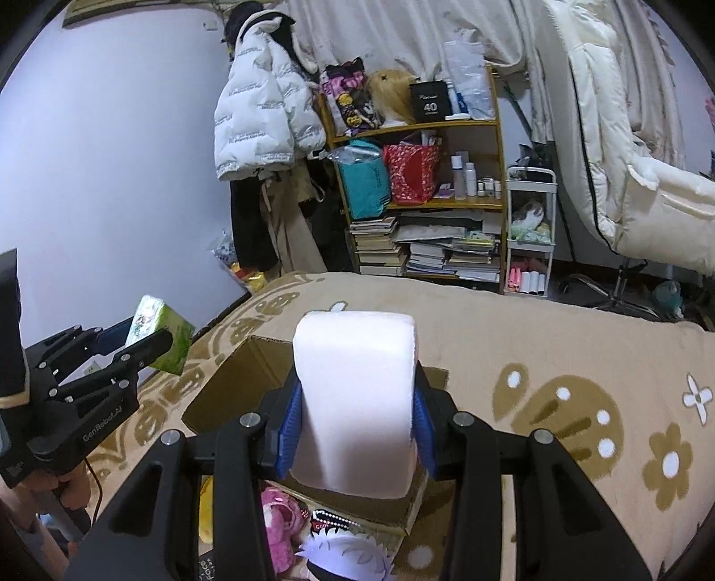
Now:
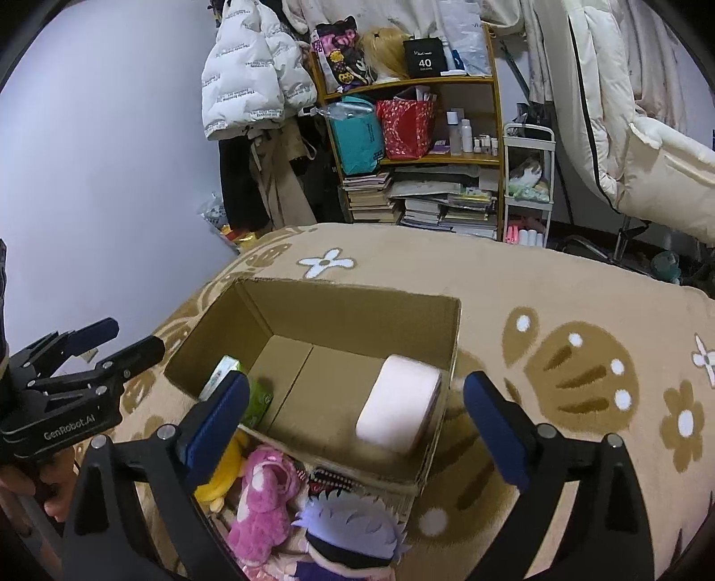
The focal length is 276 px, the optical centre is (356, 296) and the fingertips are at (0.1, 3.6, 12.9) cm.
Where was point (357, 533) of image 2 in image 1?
[350, 564]
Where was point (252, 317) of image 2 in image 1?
[263, 371]
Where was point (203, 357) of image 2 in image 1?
[218, 407]
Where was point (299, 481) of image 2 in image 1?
[302, 519]
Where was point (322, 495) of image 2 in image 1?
[322, 532]
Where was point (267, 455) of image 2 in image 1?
[274, 496]
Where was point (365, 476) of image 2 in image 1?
[359, 518]
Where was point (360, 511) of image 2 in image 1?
[354, 546]
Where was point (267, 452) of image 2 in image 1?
[275, 494]
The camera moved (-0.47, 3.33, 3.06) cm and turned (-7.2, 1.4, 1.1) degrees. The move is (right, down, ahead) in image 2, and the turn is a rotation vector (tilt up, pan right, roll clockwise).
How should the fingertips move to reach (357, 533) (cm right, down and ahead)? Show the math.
Same point in image 1: (350, 564)
Lens distortion: too large to triangulate
Depth by eye ~ 13.4 cm
Right of the camera ~ 0.0 cm
Down from the camera ~ 15.9 cm
From the fingertips = (right, down, depth) - fingertips = (0.0, 15.9, 13.4) - (0.1, 3.6, 12.9) = (-0.1, 12.3, 0.5) cm
Between the fingers? no
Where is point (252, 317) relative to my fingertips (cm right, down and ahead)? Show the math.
Same point in image 1: (263, 371)
Lens distortion: too large to triangulate
Depth by eye ~ 32.7 cm
Right of the camera ~ -13.0 cm
Down from the camera ~ 2.6 cm
From the fingertips = (right, down, depth) - fingertips = (-13.0, 2.6, 32.7) - (0.1, 3.6, 12.9) = (-13.1, -1.0, 19.8) cm
Between the fingers? no
